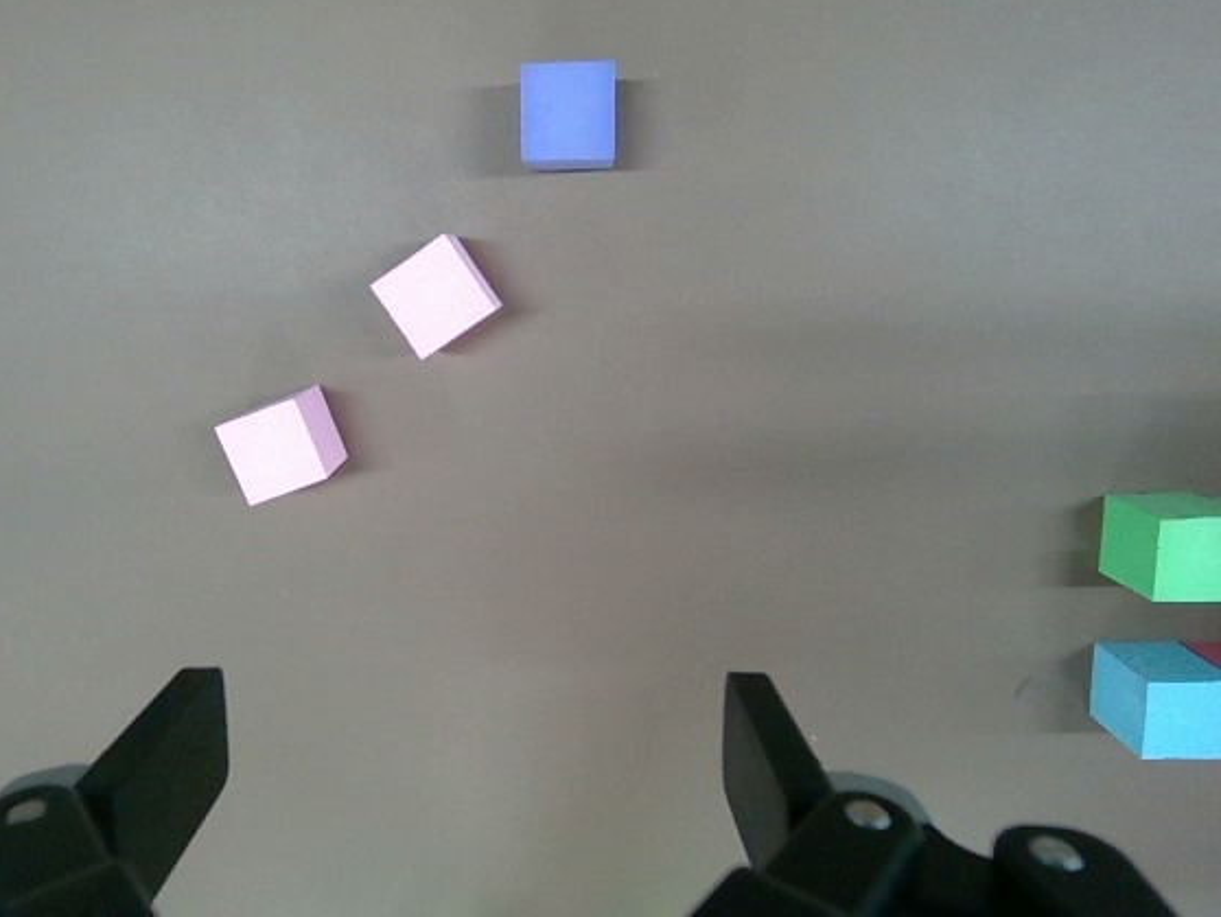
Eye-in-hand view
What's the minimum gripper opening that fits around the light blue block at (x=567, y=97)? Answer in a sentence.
To grasp the light blue block at (x=567, y=97), the gripper must open about 6 centimeters.

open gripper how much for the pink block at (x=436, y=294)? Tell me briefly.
The pink block at (x=436, y=294) is roughly 6 centimeters across.

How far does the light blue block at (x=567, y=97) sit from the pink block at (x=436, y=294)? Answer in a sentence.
The pink block at (x=436, y=294) and the light blue block at (x=567, y=97) are 15 centimeters apart.

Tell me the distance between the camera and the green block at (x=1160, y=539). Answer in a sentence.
From the lens, the green block at (x=1160, y=539) is about 56 centimeters away.

